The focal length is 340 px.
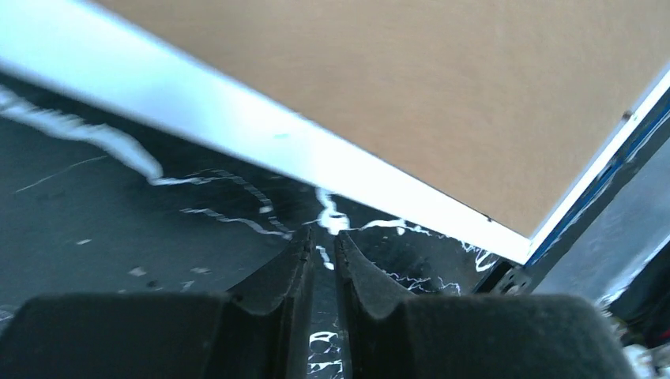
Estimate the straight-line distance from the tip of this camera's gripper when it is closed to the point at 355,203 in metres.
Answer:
0.027

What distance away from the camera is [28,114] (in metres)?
0.089

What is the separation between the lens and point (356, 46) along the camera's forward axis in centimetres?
10.9

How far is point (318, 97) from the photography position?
111 millimetres

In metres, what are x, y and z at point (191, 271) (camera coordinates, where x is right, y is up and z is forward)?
(-0.056, -0.032, 0.140)

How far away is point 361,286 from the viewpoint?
8.3 cm

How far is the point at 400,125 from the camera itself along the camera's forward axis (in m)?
0.131

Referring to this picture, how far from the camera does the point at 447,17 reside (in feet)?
0.395

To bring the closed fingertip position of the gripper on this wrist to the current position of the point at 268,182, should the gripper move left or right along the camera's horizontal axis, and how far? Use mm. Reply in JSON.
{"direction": "left", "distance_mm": 22}

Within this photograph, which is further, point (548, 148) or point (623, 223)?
point (623, 223)

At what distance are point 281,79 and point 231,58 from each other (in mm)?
16

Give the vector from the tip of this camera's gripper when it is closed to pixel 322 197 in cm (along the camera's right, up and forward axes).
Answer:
(0.0, 1.6, 0.6)

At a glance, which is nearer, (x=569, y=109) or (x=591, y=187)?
(x=569, y=109)

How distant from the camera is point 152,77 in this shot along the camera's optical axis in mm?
89

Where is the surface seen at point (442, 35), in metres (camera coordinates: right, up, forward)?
(0.041, 0.057, 0.122)

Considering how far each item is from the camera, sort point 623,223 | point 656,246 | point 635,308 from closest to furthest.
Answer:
point 623,223 → point 656,246 → point 635,308

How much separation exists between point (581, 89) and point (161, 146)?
0.206 metres

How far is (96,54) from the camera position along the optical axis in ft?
0.265

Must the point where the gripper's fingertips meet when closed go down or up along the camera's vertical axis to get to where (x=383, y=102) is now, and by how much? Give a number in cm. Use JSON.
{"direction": "up", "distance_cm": 5.0}

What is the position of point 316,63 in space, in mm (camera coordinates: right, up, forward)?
(-4, 40, 106)

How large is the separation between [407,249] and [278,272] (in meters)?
0.132

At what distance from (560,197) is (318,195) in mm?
183

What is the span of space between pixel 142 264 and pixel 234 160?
2.07 inches

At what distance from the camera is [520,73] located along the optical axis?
0.492 feet

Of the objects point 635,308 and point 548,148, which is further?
point 635,308

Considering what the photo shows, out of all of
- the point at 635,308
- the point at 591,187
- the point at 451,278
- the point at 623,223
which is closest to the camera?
the point at 451,278

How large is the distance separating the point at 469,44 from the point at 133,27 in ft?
0.370
